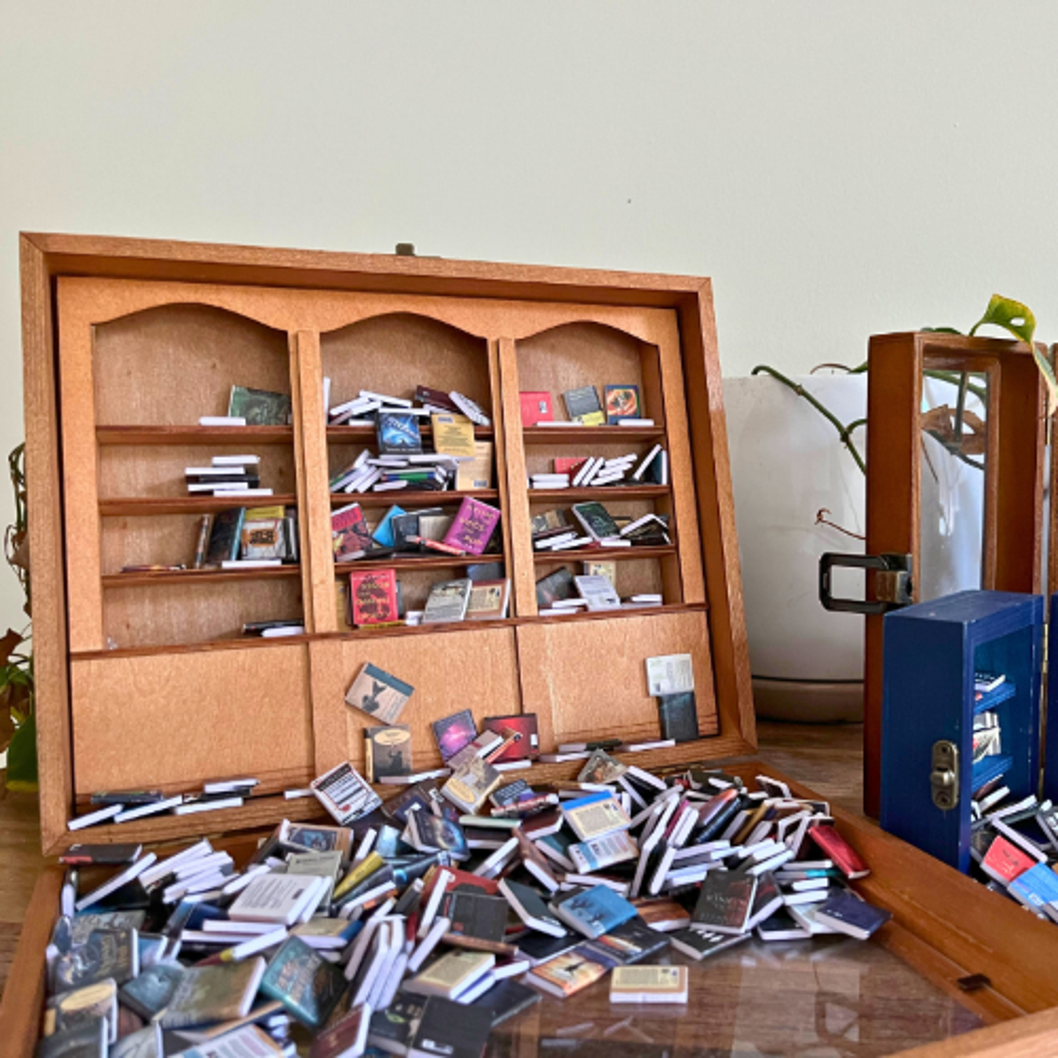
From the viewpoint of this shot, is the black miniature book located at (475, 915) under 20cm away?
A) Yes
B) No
B
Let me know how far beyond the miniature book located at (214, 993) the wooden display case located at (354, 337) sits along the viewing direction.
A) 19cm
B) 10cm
A
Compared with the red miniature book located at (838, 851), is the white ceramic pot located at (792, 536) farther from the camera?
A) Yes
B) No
A
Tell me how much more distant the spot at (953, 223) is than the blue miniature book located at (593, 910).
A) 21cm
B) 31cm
B
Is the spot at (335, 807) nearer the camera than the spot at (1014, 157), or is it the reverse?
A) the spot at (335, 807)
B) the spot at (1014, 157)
A
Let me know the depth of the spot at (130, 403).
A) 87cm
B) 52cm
B
